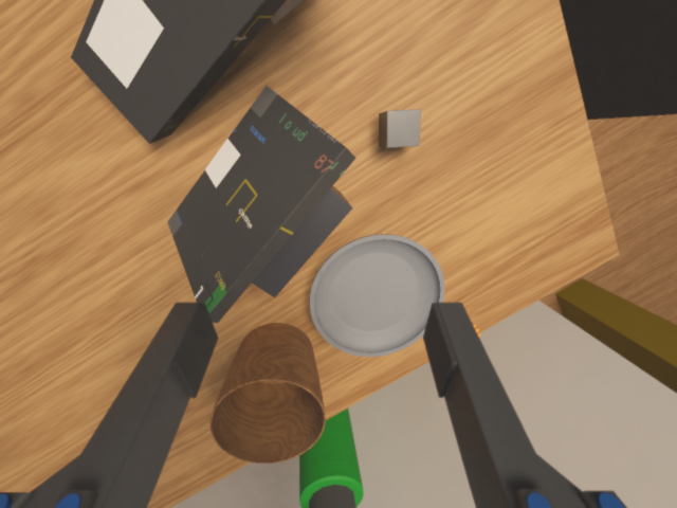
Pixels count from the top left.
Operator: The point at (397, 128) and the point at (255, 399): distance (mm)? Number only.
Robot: 309
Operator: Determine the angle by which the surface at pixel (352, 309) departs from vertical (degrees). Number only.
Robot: 90
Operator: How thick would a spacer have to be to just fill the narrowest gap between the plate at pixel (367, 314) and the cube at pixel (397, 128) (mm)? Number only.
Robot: 79
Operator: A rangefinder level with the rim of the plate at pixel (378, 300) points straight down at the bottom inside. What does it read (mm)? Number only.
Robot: 15
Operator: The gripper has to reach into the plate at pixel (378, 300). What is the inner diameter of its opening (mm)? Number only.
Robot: 135
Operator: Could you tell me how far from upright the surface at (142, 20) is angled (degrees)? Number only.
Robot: 61
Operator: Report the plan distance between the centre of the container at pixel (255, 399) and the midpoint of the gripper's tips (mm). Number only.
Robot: 170
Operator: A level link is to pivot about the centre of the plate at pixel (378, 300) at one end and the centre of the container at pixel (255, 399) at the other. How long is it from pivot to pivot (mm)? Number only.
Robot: 133
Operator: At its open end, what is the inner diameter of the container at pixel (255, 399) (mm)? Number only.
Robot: 95
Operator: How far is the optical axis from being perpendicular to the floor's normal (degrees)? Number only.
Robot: 68
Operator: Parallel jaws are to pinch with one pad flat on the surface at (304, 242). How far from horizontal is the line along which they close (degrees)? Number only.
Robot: 90
